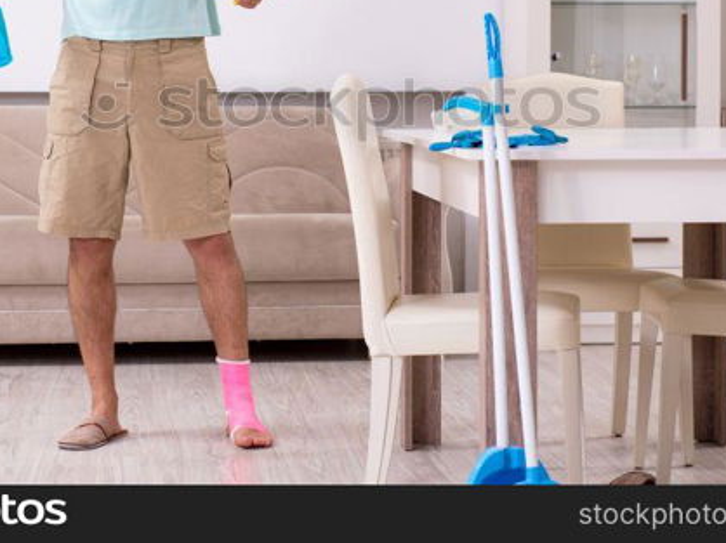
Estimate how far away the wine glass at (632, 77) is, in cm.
461.7
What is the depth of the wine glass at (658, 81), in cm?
460.5
